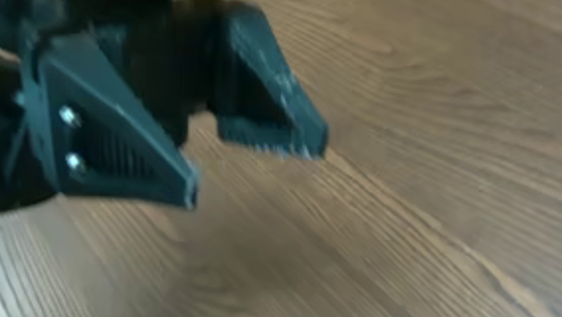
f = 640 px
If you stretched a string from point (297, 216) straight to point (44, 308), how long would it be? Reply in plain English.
The estimated distance from point (44, 308) to point (297, 216) is 11.4 inches.
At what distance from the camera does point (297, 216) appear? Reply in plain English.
The z-distance from the camera to point (297, 216) is 23.7 inches.
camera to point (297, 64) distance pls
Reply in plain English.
From the viewpoint of this photo, point (297, 64) is 27.9 inches away.
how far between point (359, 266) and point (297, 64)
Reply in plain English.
In the real scene, point (359, 266) and point (297, 64) are separated by 9.9 inches, point to point.
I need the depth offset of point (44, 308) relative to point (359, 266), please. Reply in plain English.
The additional distance from the camera to point (44, 308), beyond point (359, 266), is 4.1 inches.
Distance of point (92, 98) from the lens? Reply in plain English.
From the lens, point (92, 98) is about 9.1 inches away.
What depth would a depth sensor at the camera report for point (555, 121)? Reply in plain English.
Along the camera's viewing axis, point (555, 121) is 22.0 inches out.
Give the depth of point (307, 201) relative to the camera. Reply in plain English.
Point (307, 201) sits 24.0 inches from the camera.
